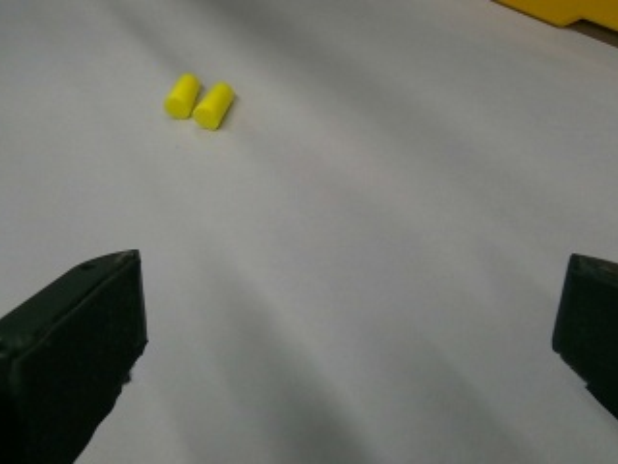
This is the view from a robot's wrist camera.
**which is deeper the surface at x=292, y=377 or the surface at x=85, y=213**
the surface at x=85, y=213

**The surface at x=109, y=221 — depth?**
17.4 centimeters

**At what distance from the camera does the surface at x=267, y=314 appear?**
14.2 centimeters

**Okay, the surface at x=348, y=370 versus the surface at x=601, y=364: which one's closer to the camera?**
the surface at x=601, y=364

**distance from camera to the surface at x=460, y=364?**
12.5 centimeters

